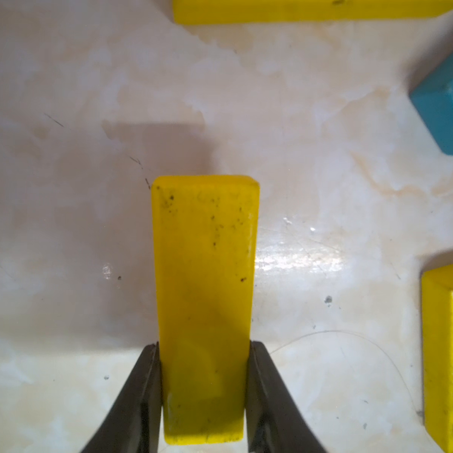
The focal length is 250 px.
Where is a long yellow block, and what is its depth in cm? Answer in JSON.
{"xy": [205, 210], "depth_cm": 6.8}
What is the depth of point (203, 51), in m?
0.086
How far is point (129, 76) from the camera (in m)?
0.086
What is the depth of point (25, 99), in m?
0.086
